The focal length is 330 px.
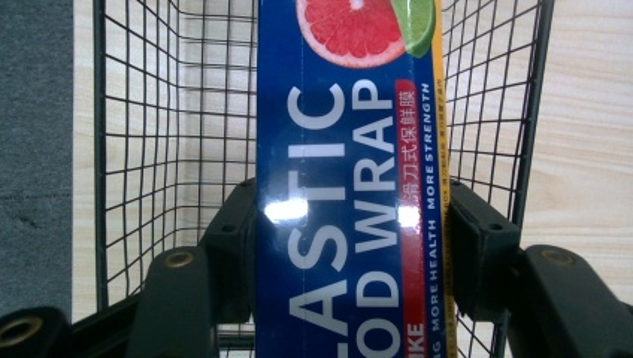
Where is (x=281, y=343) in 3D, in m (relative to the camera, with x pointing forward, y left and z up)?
(0.070, 0.008, -0.036)

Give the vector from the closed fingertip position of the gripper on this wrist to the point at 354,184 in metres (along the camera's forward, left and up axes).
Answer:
(-0.042, 0.001, 0.006)

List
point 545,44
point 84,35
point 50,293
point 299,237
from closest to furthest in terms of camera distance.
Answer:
point 299,237
point 545,44
point 84,35
point 50,293

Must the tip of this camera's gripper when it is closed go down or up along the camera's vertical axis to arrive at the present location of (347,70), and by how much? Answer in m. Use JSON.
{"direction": "up", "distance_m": 0.033}

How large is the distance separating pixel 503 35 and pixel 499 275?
0.566ft

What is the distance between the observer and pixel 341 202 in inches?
2.82

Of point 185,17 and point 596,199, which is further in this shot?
point 596,199

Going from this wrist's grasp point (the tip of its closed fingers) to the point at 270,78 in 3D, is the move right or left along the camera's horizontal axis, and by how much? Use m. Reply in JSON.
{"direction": "left", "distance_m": 0.020}

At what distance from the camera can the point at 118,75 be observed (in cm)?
17.2

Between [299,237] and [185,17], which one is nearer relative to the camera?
[299,237]

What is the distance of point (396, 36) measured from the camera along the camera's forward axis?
0.249 ft

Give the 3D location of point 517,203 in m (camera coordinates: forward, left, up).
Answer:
(0.115, -0.071, -0.009)

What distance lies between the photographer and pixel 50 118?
30.14 inches

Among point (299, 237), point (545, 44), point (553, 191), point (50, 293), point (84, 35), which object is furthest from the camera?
point (50, 293)

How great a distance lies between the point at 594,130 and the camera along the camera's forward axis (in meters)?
0.200

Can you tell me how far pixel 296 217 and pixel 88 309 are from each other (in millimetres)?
184

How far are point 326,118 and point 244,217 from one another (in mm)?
29

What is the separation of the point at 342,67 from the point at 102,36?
81mm

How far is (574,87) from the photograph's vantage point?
0.640 ft

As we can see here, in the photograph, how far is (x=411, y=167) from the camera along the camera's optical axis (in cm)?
7.2

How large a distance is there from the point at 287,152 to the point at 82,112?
0.518 feet

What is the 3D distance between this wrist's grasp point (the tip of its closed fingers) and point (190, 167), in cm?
10.6

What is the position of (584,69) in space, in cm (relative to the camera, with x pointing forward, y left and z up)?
(19.4, -16.2, 6.6)

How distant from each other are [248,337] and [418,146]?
0.181 meters

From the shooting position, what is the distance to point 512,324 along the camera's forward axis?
0.068 meters

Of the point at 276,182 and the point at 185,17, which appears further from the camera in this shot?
the point at 185,17

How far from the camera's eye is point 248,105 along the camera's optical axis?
7.06 inches
